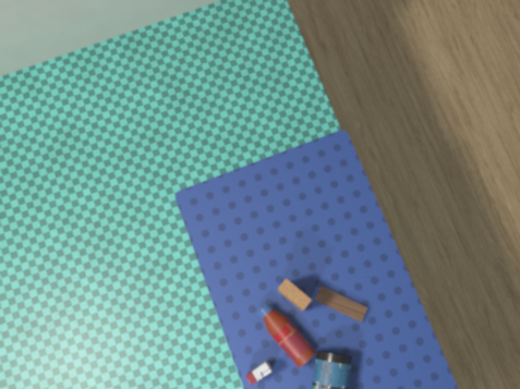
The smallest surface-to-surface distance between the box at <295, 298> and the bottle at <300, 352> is 28 millimeters.
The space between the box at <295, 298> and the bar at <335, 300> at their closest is 10 millimeters.
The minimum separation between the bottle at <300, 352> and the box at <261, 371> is 38 millimeters.
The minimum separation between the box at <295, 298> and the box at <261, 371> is 117 millimeters.
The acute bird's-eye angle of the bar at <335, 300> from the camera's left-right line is 26 deg.
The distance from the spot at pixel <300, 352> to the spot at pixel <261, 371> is 81 millimeters.
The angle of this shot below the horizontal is 77 deg.
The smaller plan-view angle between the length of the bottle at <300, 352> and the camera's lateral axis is 49 deg.
